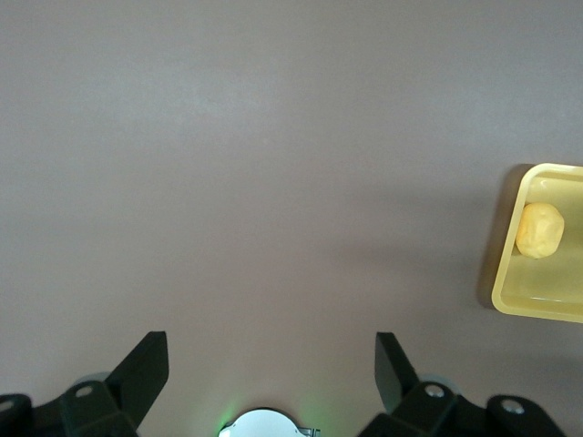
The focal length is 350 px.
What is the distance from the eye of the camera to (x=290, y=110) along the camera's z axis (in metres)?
0.580

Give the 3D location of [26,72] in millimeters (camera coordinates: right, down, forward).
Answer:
(-454, -255, 595)

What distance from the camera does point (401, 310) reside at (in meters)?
0.646

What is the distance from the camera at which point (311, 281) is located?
2.113 feet

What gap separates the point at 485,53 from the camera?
542mm

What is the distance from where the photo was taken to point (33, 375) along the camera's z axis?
2.404ft

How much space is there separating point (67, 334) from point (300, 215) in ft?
1.743

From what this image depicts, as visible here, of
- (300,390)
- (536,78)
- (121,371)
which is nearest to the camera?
(121,371)

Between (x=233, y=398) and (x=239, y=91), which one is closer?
(x=239, y=91)

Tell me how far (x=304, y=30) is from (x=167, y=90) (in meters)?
0.245

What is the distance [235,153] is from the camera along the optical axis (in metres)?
0.601

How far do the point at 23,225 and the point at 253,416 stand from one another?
0.578m

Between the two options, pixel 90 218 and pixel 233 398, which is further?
pixel 233 398

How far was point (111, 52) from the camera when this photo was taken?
578mm

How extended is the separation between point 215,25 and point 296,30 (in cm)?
13.0

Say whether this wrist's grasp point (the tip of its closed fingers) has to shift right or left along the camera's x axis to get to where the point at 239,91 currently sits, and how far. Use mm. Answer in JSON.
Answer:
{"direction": "left", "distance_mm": 80}

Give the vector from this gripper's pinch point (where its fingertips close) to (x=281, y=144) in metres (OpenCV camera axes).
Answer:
(-0.010, -0.193, 0.429)

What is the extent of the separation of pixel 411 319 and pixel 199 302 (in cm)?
39.8

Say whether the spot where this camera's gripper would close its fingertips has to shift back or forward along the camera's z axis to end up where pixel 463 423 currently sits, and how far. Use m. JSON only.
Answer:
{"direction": "back", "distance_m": 0.066}

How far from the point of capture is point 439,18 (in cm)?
53.6

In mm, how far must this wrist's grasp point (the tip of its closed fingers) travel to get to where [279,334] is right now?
531

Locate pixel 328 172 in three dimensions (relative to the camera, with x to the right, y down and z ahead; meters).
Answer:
(0.058, -0.084, 0.599)

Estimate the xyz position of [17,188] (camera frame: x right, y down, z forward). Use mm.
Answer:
(-508, -63, 642)

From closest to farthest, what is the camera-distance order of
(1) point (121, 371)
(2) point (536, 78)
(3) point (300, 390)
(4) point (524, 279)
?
1. (1) point (121, 371)
2. (2) point (536, 78)
3. (4) point (524, 279)
4. (3) point (300, 390)

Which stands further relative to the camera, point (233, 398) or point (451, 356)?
point (233, 398)

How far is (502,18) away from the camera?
53.0 centimetres

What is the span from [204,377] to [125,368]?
2.141ft
